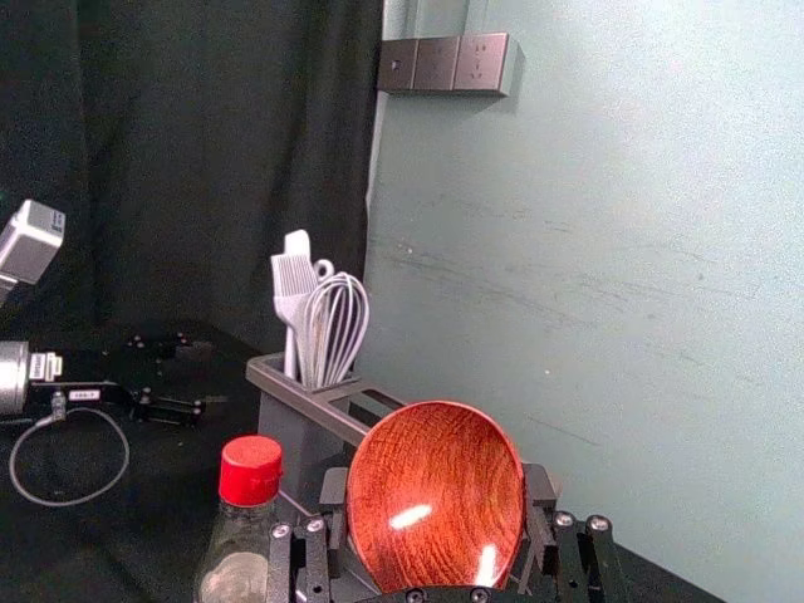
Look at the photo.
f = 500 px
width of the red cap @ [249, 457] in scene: 2.8 centimetres
